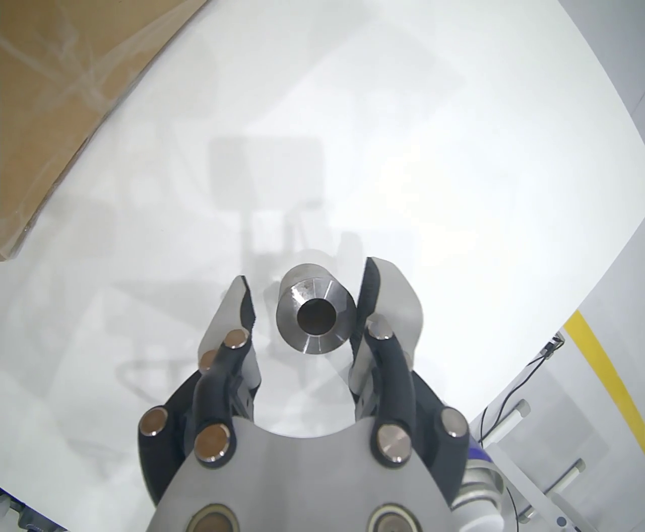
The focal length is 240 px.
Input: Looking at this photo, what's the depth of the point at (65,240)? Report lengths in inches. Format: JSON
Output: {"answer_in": 5.7}
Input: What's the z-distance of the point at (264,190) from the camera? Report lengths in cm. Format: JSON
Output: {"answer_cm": 15.0}
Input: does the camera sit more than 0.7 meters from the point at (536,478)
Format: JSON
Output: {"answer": true}
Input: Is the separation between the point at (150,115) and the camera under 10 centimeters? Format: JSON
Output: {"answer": false}
